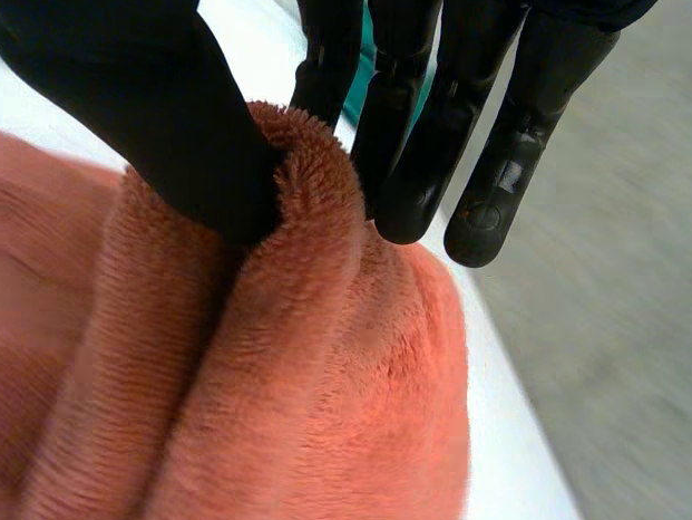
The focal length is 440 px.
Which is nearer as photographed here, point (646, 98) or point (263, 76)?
point (263, 76)

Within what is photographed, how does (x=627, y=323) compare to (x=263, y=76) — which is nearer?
(x=263, y=76)

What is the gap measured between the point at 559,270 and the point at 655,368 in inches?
6.61

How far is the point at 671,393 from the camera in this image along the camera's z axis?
52.0 cm

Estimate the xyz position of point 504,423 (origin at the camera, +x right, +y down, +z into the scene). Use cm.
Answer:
(17.8, 18.3, 49.7)

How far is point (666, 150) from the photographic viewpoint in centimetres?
59.1

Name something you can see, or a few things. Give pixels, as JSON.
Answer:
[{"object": "orange towel", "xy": [310, 404]}]

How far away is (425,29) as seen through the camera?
0.128m

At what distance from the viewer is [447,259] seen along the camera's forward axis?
0.665 metres

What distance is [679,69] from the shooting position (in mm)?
609

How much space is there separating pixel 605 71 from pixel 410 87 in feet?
2.275

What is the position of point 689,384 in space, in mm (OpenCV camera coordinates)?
(398, 144, 513)

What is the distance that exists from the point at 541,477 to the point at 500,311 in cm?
24.1

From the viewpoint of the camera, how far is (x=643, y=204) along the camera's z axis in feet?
1.939

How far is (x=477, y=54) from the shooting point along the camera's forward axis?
117 millimetres

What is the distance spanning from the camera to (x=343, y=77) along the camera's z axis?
140mm

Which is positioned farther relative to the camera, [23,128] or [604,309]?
[604,309]

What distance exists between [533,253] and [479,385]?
26.3 cm
